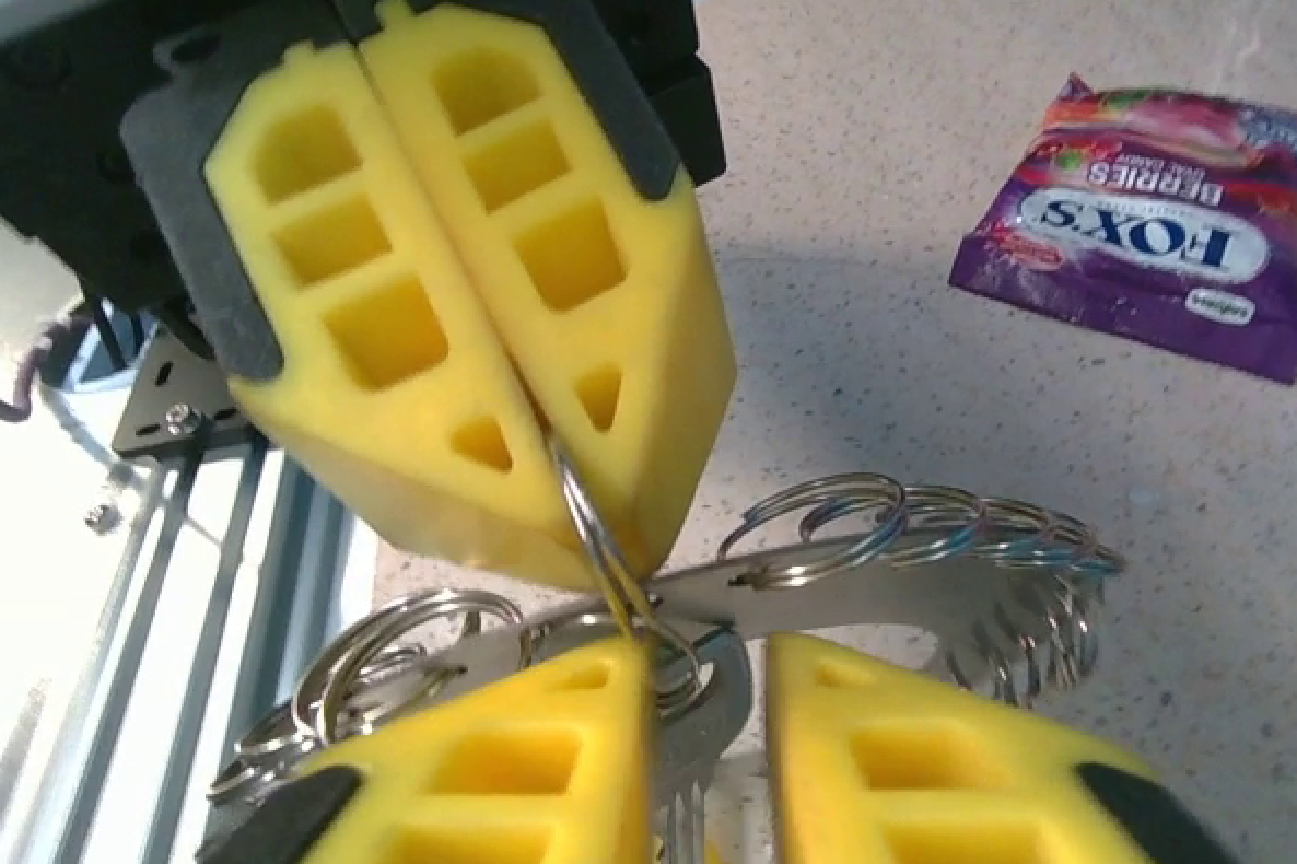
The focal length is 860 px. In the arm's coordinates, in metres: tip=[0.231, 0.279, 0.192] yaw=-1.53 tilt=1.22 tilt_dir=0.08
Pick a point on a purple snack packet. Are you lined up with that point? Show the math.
Purple snack packet: pixel (1149, 219)
Where the gripper would land if lowered straight down: below the image
Gap right in the image ~ 0.172 m
Gap up in the image ~ 0.251 m
Image right, in the arm's axes = (cos(yaw), sin(yaw)) = (cos(-1.53), sin(-1.53)) = (0.041, -0.999)
Image up, in the arm's axes = (-sin(yaw), cos(yaw)) = (0.999, 0.041)
Move = gap right * image right + gap up * image up = 0.172 * (0.041, -0.999) + 0.251 * (0.999, 0.041) = (0.258, -0.162) m
New position = tip + move = (0.231, 0.279) + (0.258, -0.162) = (0.489, 0.117) m
Length of the move = sqrt(0.258**2 + (-0.162)**2) = 0.305 m
Lined up (within 0.02 m)? 0.305 >= 0.02, so no
